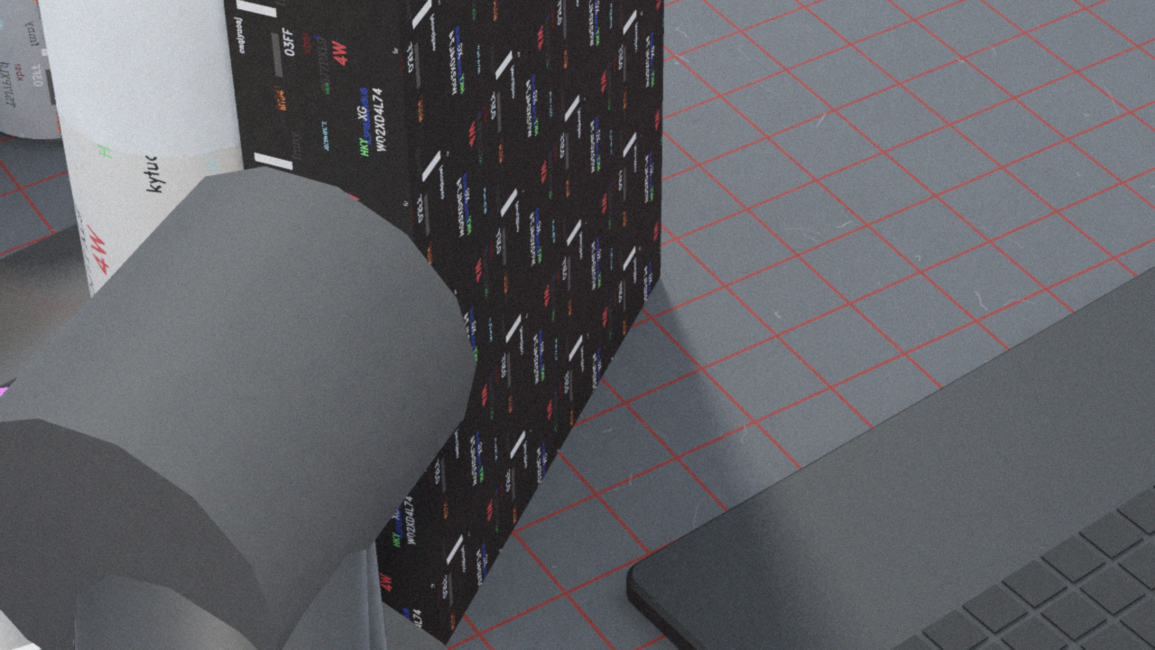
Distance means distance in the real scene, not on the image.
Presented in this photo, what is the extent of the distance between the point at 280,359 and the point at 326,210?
4.6 cm

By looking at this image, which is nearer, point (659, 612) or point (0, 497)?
point (0, 497)

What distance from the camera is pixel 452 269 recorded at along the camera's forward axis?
32.08 inches

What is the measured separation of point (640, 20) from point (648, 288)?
137 millimetres

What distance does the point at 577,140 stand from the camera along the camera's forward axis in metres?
0.902

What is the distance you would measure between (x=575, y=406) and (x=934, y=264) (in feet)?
0.567

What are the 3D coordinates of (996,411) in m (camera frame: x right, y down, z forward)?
(0.157, 0.032, 0.971)

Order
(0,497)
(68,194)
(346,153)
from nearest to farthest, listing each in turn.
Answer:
(0,497) < (346,153) < (68,194)

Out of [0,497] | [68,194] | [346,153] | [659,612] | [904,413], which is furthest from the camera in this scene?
[68,194]

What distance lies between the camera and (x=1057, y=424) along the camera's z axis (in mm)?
965

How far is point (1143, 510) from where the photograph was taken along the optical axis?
0.930m

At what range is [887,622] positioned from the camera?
35.14 inches

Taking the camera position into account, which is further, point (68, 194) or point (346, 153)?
point (68, 194)

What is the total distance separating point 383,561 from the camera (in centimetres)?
87.9

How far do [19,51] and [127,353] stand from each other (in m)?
0.544

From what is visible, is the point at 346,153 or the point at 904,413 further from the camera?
the point at 904,413

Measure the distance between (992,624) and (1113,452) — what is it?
0.330 feet

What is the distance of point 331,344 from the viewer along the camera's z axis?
58.6 cm

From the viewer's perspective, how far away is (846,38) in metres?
1.173

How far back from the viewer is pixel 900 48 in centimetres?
116.7

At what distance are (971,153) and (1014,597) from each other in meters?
0.268

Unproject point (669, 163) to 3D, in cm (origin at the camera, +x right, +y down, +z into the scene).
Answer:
(3.9, -6.9, 110.5)

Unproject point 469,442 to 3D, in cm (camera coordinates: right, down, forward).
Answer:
(-3.6, 4.0, 87.2)
